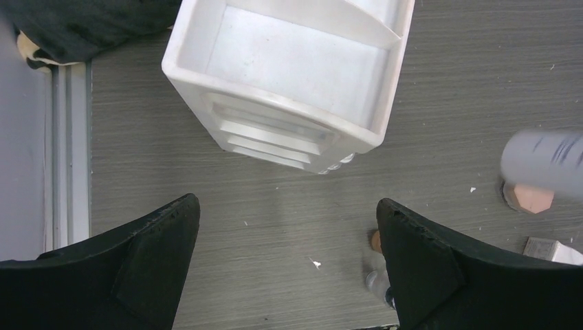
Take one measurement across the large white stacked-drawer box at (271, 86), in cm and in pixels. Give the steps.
Real size ~ 17.3 cm
Opposite edges: (174, 86), (396, 86)
Size in pixels = 396 - 174 = 222 px
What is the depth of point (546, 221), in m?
0.483
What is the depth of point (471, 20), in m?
0.518
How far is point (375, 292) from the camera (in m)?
0.406
